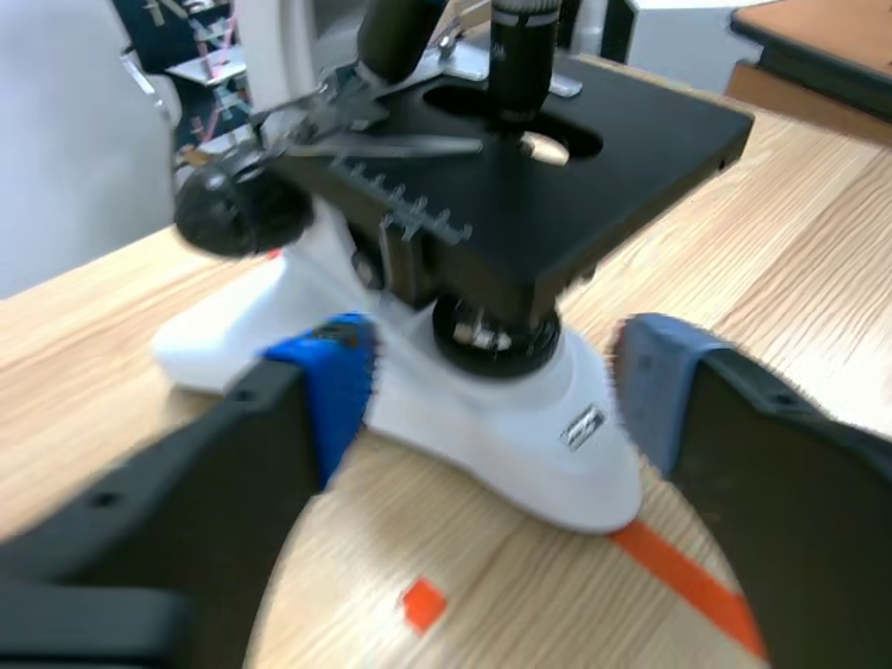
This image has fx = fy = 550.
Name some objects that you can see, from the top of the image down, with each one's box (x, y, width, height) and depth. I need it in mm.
white microscope: [153, 0, 598, 532]; 169 mm
orange tape: [610, 520, 158, 141]; 258 mm

